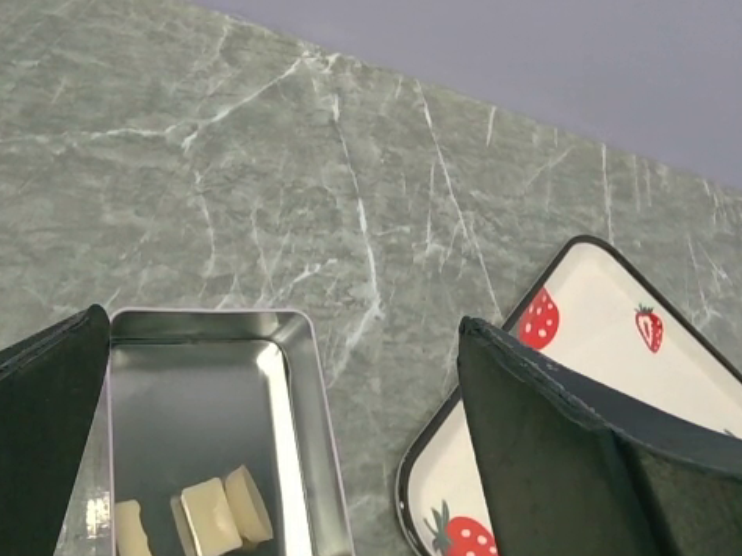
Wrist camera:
how far in front of the tool tip is the open metal tin at (x=315, y=409), along the approach
A: 7 centimetres
B: 1 centimetre
C: 2 centimetres
D: 3 centimetres
A: 7 centimetres
side-to-side offset of the open metal tin at (x=315, y=409) from fingertips
Roughly is fine.
right: 1 centimetre
